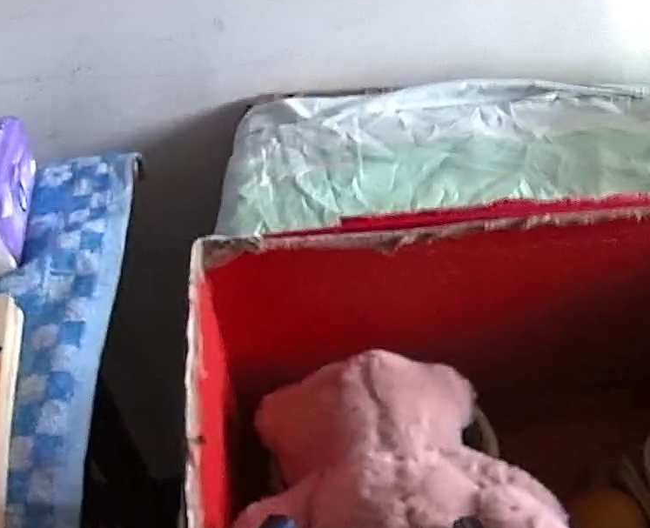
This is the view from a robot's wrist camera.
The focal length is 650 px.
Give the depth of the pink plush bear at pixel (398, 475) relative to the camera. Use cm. approximately 16.1 centimeters
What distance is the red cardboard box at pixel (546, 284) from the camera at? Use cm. approximately 24.1 centimeters
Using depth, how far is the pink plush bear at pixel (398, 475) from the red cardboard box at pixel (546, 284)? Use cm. approximately 11.4 centimeters
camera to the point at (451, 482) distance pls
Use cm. approximately 15.7 centimeters
